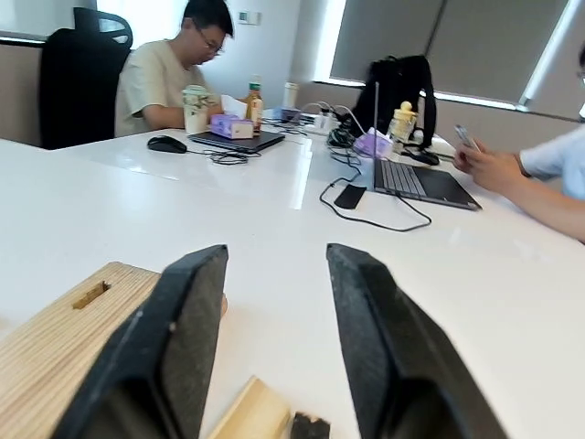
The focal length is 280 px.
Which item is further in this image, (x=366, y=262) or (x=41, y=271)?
(x=41, y=271)

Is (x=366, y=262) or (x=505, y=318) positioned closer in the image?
(x=366, y=262)

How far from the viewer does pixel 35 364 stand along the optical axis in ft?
0.606

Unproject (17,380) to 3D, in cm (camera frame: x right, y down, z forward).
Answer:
(-17.3, 9.3, 17.5)

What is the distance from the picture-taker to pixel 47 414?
161mm

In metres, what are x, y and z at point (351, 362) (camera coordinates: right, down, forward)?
(0.018, 0.034, 0.075)

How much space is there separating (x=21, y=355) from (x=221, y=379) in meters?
0.139

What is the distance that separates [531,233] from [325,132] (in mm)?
914

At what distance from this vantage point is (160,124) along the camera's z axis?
998 millimetres

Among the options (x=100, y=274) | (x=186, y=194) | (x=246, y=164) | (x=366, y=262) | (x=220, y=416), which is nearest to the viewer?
(x=366, y=262)

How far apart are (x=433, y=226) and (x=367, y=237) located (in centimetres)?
16.4

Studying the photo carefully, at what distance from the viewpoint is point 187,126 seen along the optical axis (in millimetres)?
949

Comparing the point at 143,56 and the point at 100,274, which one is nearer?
the point at 100,274

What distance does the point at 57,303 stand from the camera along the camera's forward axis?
23.0cm

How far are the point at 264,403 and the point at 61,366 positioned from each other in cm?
13.9

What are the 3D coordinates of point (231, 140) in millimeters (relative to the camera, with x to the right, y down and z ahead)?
(-175, -305, 892)

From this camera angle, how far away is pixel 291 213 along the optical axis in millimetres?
505

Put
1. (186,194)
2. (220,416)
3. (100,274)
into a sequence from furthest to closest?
(186,194) > (100,274) > (220,416)

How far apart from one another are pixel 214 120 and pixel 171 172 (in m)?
0.395

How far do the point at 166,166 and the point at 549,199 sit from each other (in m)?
0.854

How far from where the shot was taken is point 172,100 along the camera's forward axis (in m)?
1.064

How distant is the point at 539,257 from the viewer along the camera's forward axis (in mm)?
474

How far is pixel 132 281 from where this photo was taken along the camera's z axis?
0.263 metres
